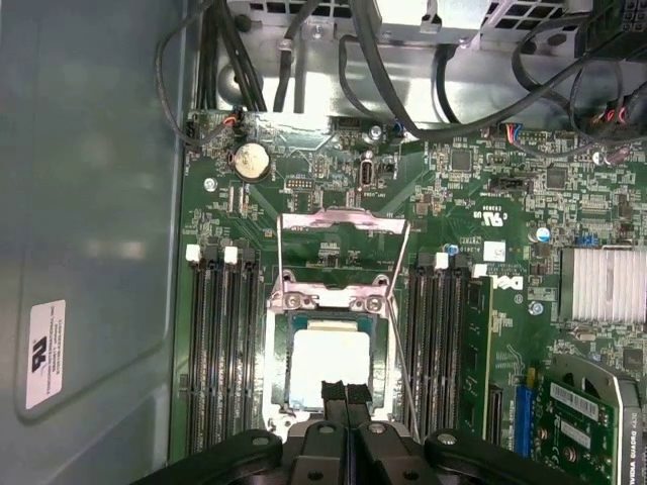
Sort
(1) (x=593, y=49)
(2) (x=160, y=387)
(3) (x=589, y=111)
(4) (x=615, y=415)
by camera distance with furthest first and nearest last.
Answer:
(3) (x=589, y=111)
(2) (x=160, y=387)
(1) (x=593, y=49)
(4) (x=615, y=415)

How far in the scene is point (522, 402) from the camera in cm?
23.4

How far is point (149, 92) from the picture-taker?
19.0 cm

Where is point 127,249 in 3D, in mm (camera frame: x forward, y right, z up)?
(176, -87, -1)

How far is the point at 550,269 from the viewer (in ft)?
0.788

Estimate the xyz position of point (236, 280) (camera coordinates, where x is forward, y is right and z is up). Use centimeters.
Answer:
(23.2, -5.1, -1.9)

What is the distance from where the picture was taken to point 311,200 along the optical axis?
23.7 centimetres

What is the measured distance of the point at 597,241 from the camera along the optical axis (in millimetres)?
241

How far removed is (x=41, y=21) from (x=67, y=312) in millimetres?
90

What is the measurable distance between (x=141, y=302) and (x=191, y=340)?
0.163ft

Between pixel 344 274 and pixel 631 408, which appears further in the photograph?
pixel 344 274

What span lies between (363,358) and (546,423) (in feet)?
0.339

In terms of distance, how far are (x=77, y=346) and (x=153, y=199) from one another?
0.085m

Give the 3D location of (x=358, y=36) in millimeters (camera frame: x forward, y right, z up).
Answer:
(170, 15, 90)

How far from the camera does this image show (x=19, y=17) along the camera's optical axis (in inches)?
4.26

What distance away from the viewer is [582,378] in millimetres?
192

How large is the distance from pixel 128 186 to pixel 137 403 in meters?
0.106

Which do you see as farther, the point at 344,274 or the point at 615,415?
the point at 344,274

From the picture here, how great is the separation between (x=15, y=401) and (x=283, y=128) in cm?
18.1

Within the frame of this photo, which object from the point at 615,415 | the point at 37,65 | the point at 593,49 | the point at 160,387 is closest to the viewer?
the point at 37,65

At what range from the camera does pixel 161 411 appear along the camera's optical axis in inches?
9.02

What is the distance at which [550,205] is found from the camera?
241 millimetres

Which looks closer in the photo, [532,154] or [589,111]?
[532,154]
